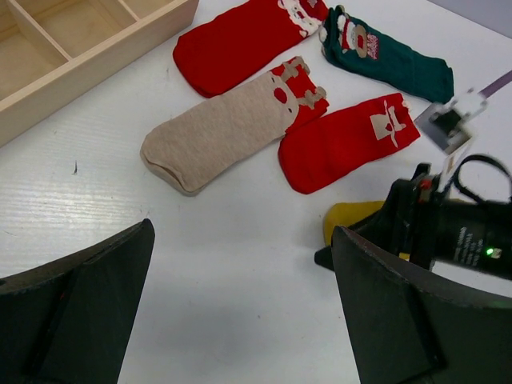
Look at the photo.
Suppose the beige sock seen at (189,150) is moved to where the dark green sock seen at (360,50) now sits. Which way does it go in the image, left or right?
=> right
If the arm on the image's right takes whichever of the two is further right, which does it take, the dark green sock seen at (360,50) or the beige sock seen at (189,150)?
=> the dark green sock
